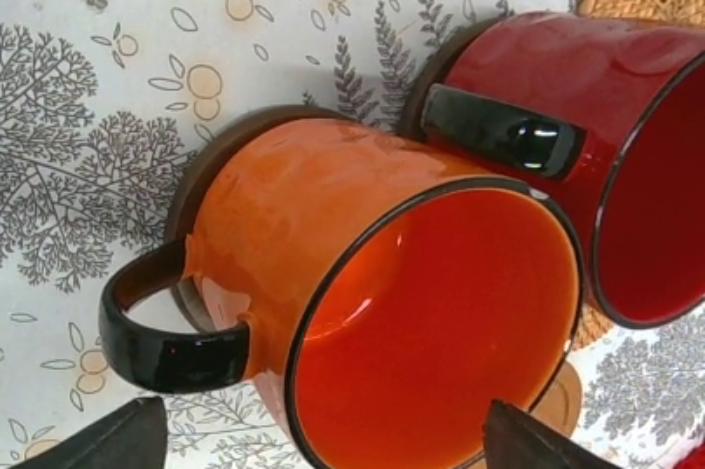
[request] With a horizontal ruler's zero at the left edge of the photo, which has the larger reading, the glossy red ceramic cup at pixel (704, 114) or the orange cup at pixel (390, 285)?
[reply] The glossy red ceramic cup.
[request] Interpolating halfway from the orange cup at pixel (390, 285) toward the glossy red ceramic cup at pixel (704, 114), is the new point to the left or right of where you started?
[reply] Right.
